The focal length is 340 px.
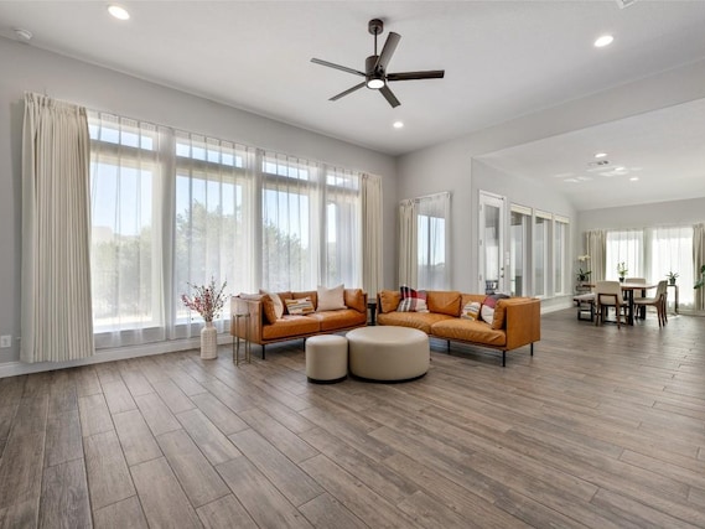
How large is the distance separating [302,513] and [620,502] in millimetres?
1531

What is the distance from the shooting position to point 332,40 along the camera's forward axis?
349 cm

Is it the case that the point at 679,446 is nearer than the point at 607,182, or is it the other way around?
the point at 679,446

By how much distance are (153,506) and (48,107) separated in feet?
13.7

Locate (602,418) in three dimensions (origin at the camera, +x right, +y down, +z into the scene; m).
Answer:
(1.89, 1.16, 2.51)

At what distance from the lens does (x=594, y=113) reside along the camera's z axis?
4423mm

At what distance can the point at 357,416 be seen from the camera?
260 cm

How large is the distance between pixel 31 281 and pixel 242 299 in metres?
2.06

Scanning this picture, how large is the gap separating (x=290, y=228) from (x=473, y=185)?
3289mm

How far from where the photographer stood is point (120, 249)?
13.7 feet

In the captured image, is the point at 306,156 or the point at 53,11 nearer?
the point at 53,11

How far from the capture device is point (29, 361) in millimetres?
3615

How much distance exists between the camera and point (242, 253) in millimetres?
5091

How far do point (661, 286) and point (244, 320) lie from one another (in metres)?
7.77

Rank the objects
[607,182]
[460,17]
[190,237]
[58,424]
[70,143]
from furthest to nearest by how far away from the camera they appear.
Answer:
[607,182], [190,237], [70,143], [460,17], [58,424]

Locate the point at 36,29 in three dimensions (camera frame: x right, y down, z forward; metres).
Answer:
(-3.10, -2.31, 3.49)

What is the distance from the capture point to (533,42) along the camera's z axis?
341cm

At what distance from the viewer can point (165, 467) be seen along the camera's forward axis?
6.54 feet

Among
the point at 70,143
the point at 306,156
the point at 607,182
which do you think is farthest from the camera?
the point at 607,182

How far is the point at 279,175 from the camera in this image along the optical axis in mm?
5484

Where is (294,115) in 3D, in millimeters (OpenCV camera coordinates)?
(-892, -2301, 5329)

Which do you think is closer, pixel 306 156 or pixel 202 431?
pixel 202 431

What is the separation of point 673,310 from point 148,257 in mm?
11403
